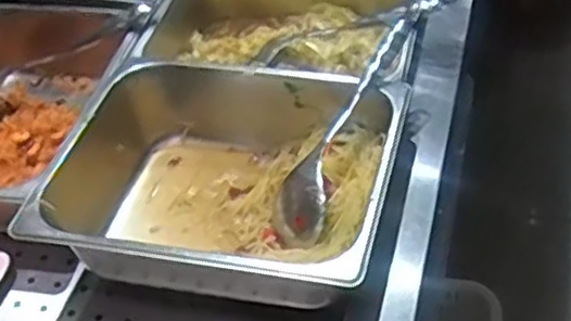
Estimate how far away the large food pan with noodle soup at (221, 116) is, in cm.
74.8
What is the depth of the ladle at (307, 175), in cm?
76.7
